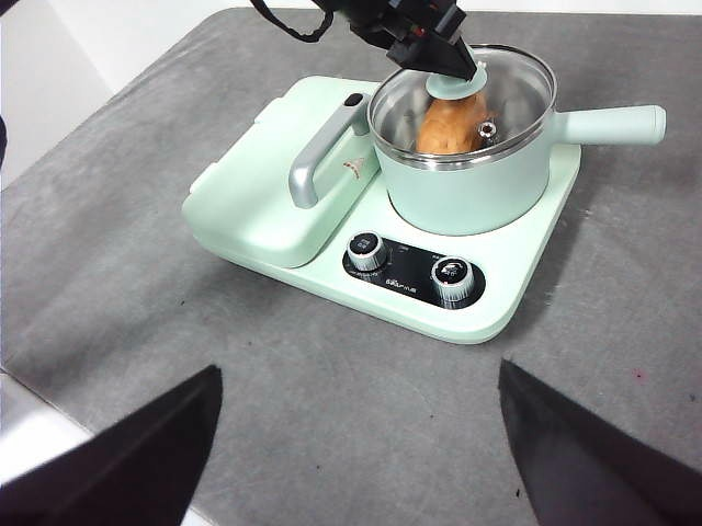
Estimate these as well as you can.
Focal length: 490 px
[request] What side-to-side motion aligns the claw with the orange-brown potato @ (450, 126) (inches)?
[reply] right: 3.0 in
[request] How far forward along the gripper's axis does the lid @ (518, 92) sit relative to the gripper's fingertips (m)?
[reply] 0.359 m
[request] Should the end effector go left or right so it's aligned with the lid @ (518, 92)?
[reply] right
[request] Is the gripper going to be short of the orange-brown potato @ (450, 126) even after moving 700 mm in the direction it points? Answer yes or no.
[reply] no
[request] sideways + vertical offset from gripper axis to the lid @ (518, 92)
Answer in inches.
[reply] right: 5.5 in, then up: 2.1 in
